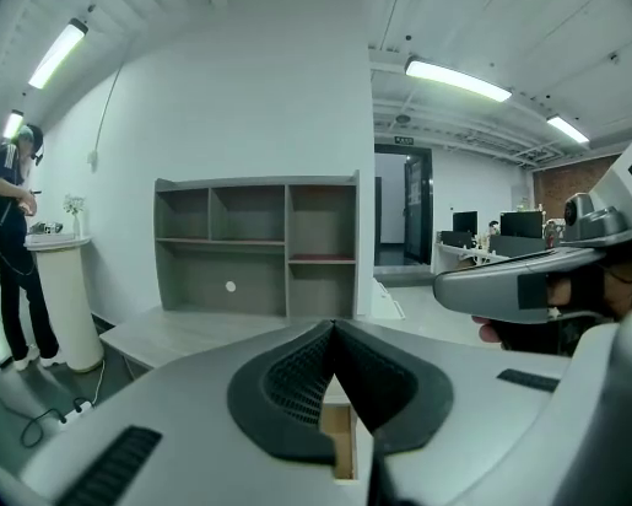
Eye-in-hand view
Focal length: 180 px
dist the surface at x=422, y=171 to the surface at x=372, y=334: 4.3 m
dist the surface at x=421, y=292 to the surface at x=322, y=259: 2.8 m
dist the surface at x=458, y=252 to the surface at x=490, y=253: 0.7 m
farther target (the surface at x=421, y=292, the surface at x=322, y=259): the surface at x=421, y=292
the surface at x=246, y=155 observed depth: 0.7 m
the surface at x=490, y=253 depth estimate: 1.9 m
